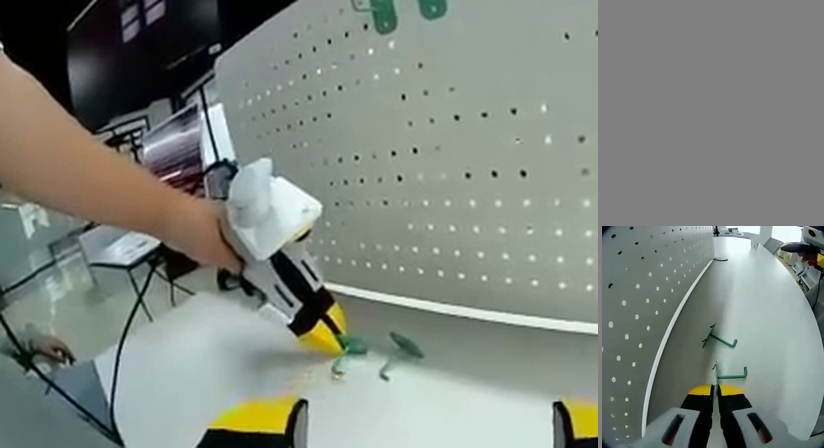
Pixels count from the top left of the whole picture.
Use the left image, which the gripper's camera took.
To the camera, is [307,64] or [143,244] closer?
[307,64]

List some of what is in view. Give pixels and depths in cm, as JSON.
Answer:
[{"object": "green hooks", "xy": [356, 346], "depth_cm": 37.5}]

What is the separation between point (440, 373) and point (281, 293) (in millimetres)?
162

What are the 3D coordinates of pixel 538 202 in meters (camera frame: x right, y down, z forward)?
(0.187, -0.019, 0.254)

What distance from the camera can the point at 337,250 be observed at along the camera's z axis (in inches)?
19.02

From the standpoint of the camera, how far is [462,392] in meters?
0.263

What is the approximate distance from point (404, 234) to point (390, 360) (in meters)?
0.131

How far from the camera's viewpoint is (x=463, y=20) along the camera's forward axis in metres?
0.246

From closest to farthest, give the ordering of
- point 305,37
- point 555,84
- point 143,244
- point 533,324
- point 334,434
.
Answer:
point 555,84, point 334,434, point 533,324, point 305,37, point 143,244

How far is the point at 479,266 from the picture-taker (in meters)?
0.323

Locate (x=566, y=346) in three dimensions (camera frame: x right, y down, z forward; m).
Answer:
(0.223, 0.109, 0.251)

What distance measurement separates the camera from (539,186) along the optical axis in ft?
0.814

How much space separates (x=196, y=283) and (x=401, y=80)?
602 millimetres

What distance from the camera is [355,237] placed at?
44.5 centimetres

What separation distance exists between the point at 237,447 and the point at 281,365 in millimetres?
327

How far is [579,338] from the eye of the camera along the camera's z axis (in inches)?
9.90

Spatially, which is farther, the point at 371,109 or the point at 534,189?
the point at 371,109

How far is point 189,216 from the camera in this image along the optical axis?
349 millimetres
